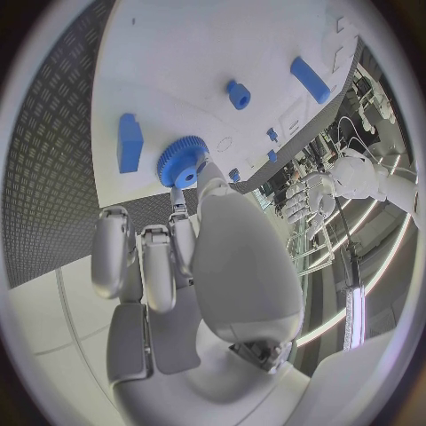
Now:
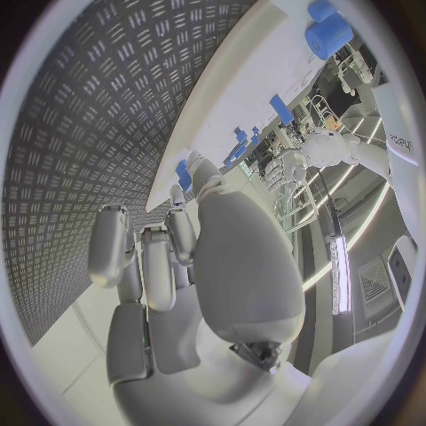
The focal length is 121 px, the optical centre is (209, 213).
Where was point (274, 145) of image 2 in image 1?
[293, 179]
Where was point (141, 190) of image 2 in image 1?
[81, 158]
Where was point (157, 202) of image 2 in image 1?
[118, 193]
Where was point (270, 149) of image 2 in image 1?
[288, 183]
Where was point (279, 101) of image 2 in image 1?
[305, 63]
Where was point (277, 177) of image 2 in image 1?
[299, 206]
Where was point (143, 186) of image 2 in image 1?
[82, 153]
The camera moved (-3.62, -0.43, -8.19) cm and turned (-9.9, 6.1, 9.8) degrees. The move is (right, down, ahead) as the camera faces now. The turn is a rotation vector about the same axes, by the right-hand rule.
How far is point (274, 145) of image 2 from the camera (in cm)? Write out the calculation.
Same point in image 1: (293, 179)
Lens distortion: too large to triangulate
Estimated depth ≈ 175.5 cm
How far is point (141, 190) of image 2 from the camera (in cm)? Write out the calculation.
Same point in image 1: (81, 158)
Lens distortion: too large to triangulate
Estimated depth ≈ 12.5 cm
